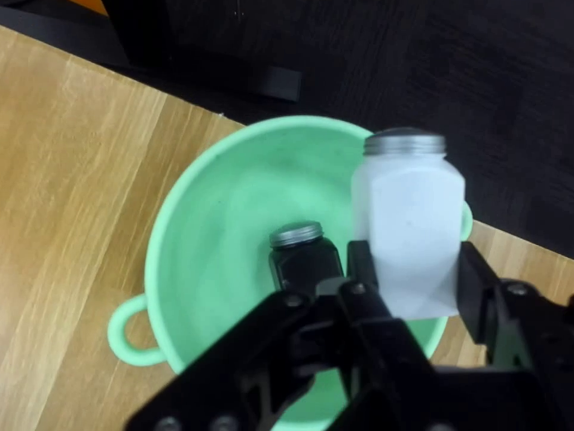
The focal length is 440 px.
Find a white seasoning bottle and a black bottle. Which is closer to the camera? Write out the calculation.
White seasoning bottle: pixel (407, 181), depth ≈ 15.3 cm
Black bottle: pixel (303, 259), depth ≈ 23.5 cm
Comparison: 15.3 < 23.5
Closer to the camera: white seasoning bottle
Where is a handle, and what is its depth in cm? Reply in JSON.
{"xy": [139, 357], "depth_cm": 20.8}
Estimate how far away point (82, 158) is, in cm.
24.7
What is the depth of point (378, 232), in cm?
15.5
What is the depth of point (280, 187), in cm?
27.2
